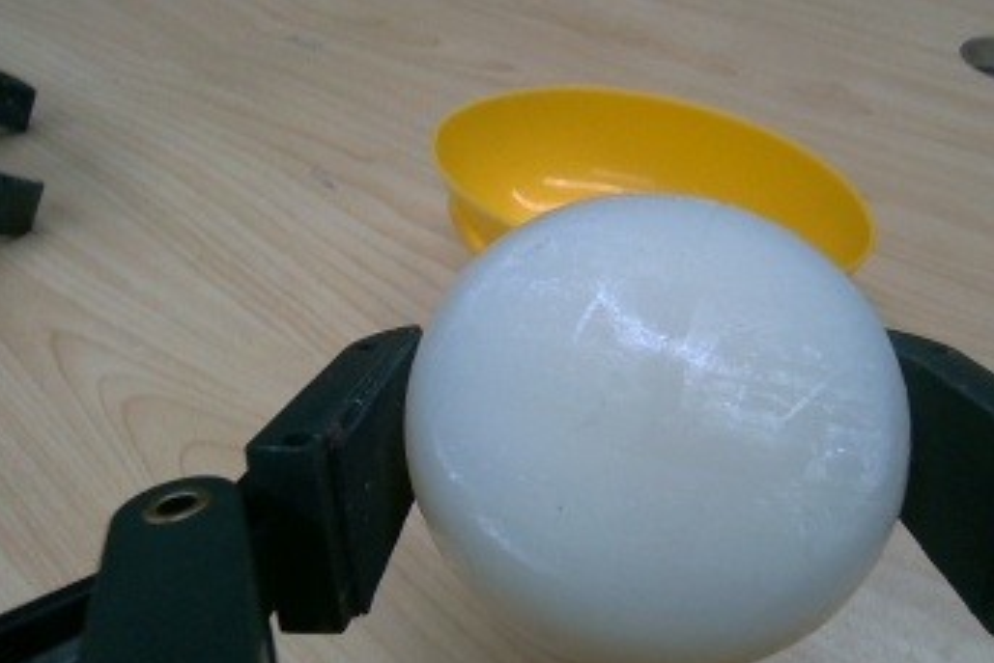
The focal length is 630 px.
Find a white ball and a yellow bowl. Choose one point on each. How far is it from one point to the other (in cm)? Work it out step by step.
White ball: pixel (656, 395), depth: about 7.4 cm
Yellow bowl: pixel (537, 149), depth: about 20.7 cm
Gap in the image plane: about 7.4 cm
Depth gap = 20.7 - 7.4 = 13.3 cm
Distance = sqrt(gap in the image plane^2 + depth gap^2) = sqrt(7.4^2 + 13.3^2) = 15.2 cm
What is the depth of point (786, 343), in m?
0.077
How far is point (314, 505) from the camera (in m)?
0.067
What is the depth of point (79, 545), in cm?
16.5
